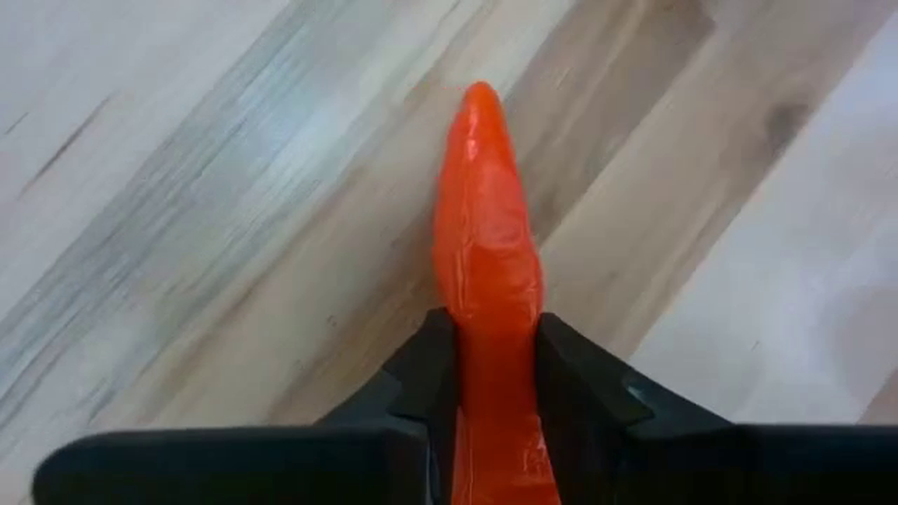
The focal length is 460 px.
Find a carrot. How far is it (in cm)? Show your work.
Position in the image: (484, 250)
Endpoints: (442, 299), (542, 291)
Apparent size = √((542 - 442)² + (299 - 291)²) = 100 px
True size ≈ 2.2 cm
Depth = focal length · true size / apparent size = 460 · 2.2 / 100 = 10.1 cm
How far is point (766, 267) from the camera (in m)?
0.144
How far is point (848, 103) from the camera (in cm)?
14.5
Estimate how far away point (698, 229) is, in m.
0.137
